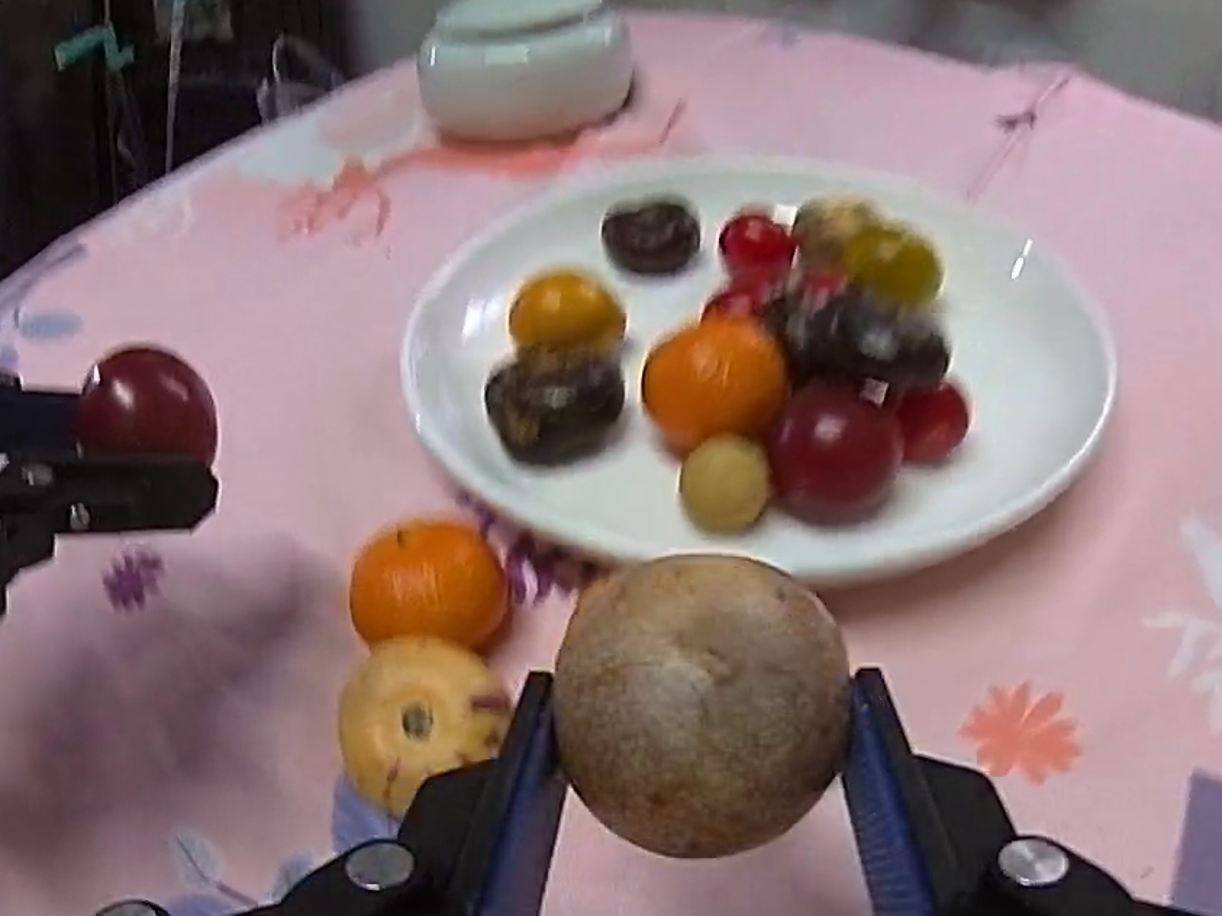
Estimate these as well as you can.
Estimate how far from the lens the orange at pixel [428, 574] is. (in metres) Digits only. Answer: 0.22
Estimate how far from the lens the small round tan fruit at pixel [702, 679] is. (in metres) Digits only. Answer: 0.10
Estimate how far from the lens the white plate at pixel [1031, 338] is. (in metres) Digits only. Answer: 0.33
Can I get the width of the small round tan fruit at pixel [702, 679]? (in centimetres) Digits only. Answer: 4
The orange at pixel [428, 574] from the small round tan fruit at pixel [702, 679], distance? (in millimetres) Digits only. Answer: 141
